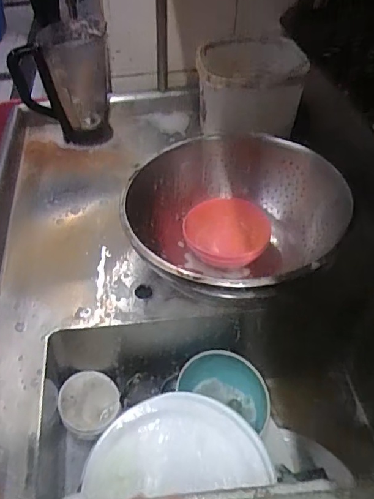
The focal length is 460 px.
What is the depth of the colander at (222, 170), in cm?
72.2
